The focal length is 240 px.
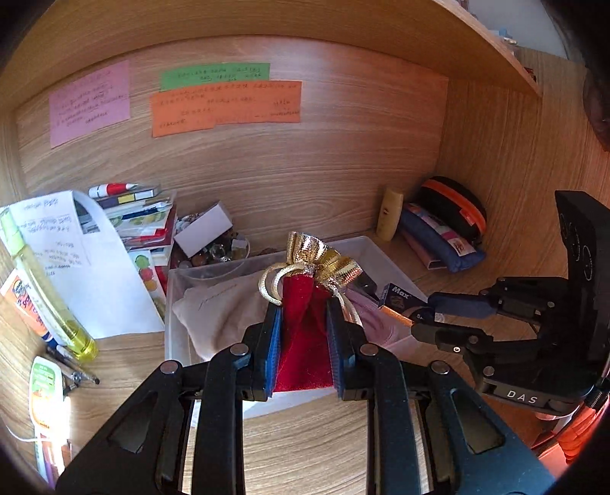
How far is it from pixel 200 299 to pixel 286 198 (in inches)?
9.07

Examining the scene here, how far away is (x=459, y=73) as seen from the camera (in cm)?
27.6

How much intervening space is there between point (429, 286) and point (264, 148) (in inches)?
13.01

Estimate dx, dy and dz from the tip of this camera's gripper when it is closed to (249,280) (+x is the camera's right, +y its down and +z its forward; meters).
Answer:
(-0.045, -0.006, 0.058)

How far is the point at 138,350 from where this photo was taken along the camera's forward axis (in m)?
0.216

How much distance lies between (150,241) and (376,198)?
388 mm

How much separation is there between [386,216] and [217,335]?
36.0 cm

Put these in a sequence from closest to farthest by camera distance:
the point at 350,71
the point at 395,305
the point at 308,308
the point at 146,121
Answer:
the point at 308,308
the point at 395,305
the point at 146,121
the point at 350,71

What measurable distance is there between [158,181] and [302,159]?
21.7cm

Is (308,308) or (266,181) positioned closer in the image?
(308,308)

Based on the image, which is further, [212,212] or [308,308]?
[212,212]

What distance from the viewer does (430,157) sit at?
0.422 metres

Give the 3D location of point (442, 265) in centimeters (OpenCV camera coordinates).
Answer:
(24.8, 3.6, 37.0)

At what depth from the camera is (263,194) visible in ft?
1.140

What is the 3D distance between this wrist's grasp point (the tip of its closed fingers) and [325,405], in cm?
14.1

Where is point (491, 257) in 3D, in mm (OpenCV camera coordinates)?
(358, 21, 346)

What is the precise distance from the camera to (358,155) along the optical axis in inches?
14.58

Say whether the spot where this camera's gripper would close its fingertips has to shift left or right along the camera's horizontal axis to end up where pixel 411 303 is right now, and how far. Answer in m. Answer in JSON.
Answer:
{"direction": "right", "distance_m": 0.082}

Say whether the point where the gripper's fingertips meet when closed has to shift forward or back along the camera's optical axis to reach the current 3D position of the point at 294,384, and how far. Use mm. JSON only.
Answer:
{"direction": "back", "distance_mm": 34}

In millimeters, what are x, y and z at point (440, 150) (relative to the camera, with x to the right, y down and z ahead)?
(290, -206, 413)

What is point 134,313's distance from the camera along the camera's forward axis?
0.219 metres

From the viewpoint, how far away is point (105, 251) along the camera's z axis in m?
0.165

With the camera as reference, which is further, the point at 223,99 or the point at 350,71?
the point at 350,71

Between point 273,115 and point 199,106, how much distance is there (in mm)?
104

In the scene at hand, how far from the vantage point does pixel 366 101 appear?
1.037ft

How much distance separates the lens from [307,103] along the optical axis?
0.956 ft

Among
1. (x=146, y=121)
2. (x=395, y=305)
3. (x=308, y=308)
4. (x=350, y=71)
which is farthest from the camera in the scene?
(x=350, y=71)
